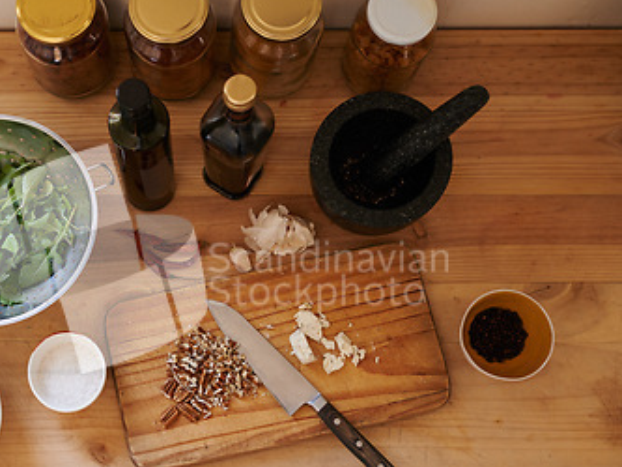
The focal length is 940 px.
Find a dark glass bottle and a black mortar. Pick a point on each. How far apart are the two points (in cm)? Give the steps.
Dark glass bottle: pixel (142, 146), depth ≈ 97.7 cm
Black mortar: pixel (363, 154), depth ≈ 108.3 cm
Offset across the image ≈ 24.8 cm
Depth offset = 108.3 − 97.7 = 10.6 cm
Total distance = √(offset across the image² + depth offset²) = √(24.8² + 10.6²) = 27.0 cm
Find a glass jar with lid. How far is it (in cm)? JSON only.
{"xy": [277, 28], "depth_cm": 99.7}
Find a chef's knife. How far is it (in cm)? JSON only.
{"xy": [297, 387], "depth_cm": 104.7}
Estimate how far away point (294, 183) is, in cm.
110.9
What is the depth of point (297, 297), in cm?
108.2
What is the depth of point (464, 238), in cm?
110.0
